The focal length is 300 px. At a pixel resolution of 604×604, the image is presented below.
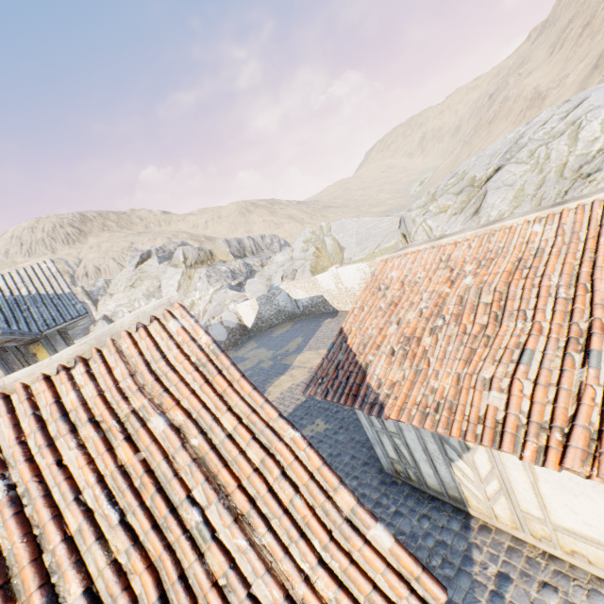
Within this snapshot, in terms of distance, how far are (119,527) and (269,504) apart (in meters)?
1.25

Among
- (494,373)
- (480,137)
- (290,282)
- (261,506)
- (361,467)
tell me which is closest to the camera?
(261,506)

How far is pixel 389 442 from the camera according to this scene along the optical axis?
6660 millimetres

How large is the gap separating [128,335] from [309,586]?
327 centimetres

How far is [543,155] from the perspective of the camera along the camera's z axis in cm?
1269

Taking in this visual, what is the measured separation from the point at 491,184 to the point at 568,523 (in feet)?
43.6

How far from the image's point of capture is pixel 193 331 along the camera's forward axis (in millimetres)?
4035

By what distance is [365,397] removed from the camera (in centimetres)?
510

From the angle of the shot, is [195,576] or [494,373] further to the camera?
[494,373]

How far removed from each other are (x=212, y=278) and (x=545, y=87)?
2657 inches

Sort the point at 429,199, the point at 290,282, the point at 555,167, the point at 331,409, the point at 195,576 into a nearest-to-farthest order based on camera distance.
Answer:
the point at 195,576 < the point at 331,409 < the point at 555,167 < the point at 429,199 < the point at 290,282

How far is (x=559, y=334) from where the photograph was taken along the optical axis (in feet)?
12.0

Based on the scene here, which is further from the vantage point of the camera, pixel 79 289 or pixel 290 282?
pixel 79 289

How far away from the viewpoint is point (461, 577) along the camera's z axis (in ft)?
16.1

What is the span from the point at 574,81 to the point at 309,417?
69.2m

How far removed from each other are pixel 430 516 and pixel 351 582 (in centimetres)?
459

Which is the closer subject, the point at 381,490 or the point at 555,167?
the point at 381,490

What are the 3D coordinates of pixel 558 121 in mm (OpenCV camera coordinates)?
(11944, -8425, 14078)

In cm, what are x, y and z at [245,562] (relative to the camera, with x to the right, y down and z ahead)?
(-46, 213, 248)

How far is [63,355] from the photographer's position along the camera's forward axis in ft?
11.7

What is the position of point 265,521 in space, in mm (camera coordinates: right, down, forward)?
(-321, 1937, 2666)

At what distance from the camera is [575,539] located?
4250 millimetres

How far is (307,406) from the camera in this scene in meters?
11.9
